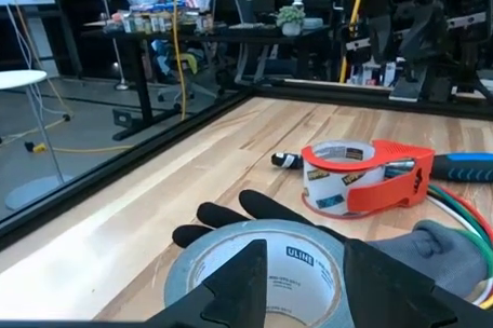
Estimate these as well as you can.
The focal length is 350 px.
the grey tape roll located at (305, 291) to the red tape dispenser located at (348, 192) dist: 0.141 m
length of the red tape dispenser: 0.129 m
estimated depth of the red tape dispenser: 0.339 m
